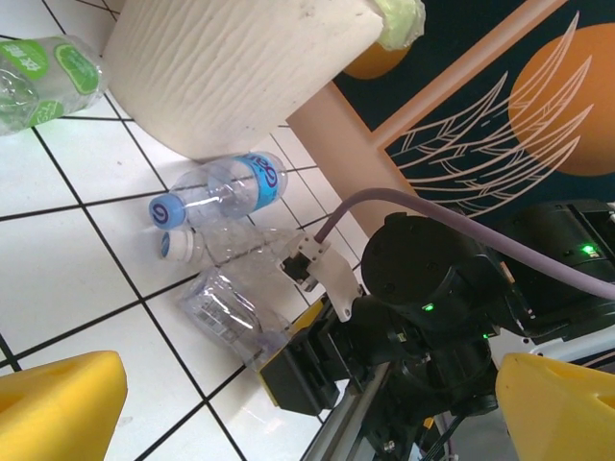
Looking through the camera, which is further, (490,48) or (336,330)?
(490,48)

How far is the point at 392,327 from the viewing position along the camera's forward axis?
28.3 cm

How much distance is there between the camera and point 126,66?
41.9 cm

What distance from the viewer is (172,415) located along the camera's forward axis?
28.8cm

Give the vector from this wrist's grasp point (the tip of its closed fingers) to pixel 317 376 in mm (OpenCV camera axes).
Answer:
(8, 76, 199)

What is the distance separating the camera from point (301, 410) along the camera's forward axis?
0.30 metres

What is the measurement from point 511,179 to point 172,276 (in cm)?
60.0

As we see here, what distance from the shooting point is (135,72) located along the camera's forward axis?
414 mm

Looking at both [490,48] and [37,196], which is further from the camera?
[490,48]

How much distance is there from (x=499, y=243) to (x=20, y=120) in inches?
14.35

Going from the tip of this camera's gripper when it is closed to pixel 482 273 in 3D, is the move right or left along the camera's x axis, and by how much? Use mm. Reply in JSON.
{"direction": "right", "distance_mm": 100}

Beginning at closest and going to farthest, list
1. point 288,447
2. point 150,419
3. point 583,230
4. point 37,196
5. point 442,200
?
point 583,230 → point 150,419 → point 37,196 → point 288,447 → point 442,200

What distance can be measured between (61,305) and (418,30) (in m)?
0.44

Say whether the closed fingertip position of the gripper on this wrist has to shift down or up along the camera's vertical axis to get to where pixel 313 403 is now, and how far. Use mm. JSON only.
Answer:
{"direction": "down", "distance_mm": 98}

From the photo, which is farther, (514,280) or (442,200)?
(442,200)

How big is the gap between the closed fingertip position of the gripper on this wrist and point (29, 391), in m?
0.06

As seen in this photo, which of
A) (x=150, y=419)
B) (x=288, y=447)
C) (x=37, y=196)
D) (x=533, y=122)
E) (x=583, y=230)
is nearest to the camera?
(x=583, y=230)

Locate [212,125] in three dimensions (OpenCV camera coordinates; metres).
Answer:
(-0.107, -0.124, 0.437)

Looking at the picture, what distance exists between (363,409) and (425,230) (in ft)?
0.99

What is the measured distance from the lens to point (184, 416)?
0.29 metres

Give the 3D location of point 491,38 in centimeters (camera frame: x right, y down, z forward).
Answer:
(31.5, -32.9, 63.8)

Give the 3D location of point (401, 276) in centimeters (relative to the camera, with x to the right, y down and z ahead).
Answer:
(5.5, 2.5, 22.0)

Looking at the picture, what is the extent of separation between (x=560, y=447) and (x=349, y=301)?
23.7cm

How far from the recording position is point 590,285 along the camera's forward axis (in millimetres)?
190

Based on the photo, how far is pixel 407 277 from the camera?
217 millimetres

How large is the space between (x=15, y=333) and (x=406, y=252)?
0.839 feet

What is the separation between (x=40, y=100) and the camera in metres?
0.30
